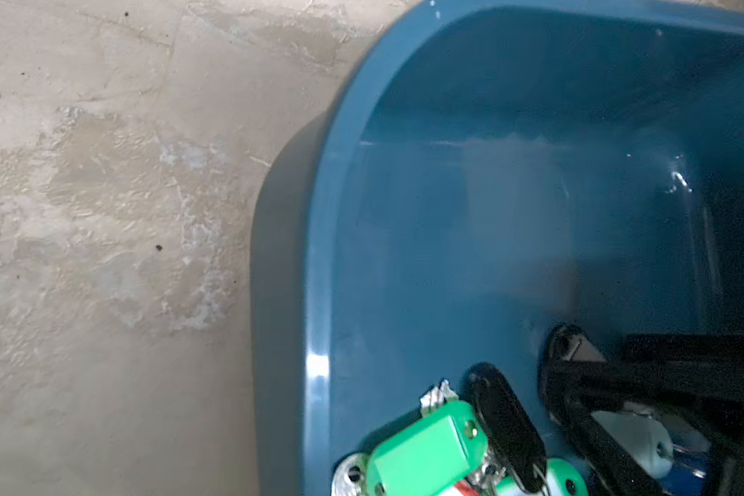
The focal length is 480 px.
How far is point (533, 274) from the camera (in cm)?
18.9
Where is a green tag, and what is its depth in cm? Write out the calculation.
Position in the image: (430, 454)
Edges: (403, 429), (445, 488)
Size in pixels = √((445 - 403)² + (488 - 429)²) = 72 px
Actual size ≈ 2.3 cm
Depth = focal length · actual size / size in pixels = 480 · 2.3 / 72 = 15.3 cm
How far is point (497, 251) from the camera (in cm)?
18.3
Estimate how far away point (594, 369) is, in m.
0.17
